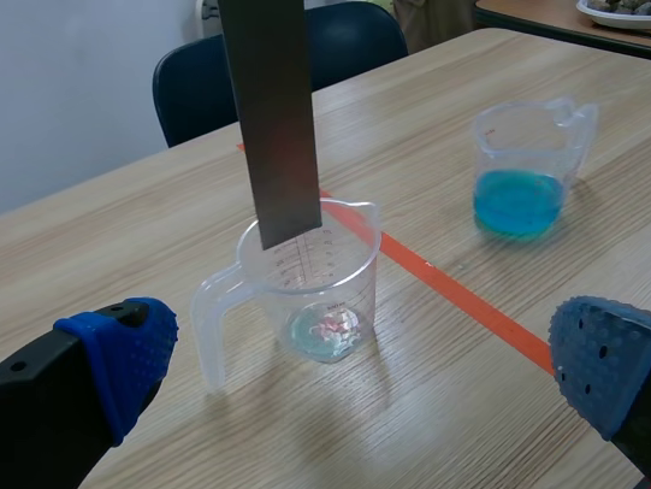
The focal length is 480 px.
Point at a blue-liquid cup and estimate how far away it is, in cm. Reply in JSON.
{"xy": [527, 163], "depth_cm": 37.1}
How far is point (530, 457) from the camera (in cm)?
27.8
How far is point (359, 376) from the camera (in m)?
0.333
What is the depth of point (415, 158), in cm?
53.8
